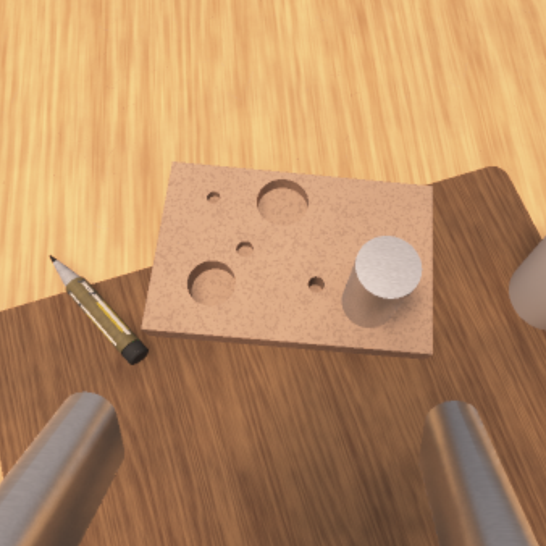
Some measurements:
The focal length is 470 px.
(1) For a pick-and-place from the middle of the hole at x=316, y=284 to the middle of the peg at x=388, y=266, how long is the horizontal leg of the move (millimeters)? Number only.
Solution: 36
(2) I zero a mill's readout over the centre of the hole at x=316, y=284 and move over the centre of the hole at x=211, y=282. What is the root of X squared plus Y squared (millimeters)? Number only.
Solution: 69
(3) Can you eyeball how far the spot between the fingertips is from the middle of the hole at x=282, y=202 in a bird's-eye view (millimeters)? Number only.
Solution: 161
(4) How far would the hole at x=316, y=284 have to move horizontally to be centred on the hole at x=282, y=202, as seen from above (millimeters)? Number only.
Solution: 65
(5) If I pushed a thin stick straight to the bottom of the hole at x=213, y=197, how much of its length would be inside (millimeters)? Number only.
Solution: 7
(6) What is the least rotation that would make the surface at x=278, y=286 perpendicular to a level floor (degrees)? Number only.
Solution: 90
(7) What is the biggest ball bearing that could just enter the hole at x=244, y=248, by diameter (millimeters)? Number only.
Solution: 12
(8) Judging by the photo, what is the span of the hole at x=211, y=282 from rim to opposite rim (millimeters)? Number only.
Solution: 32
